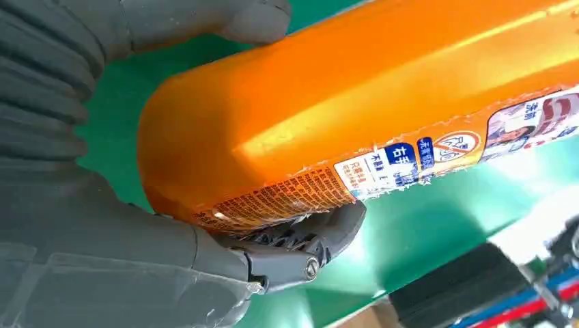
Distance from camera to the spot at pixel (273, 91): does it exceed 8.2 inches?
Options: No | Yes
No
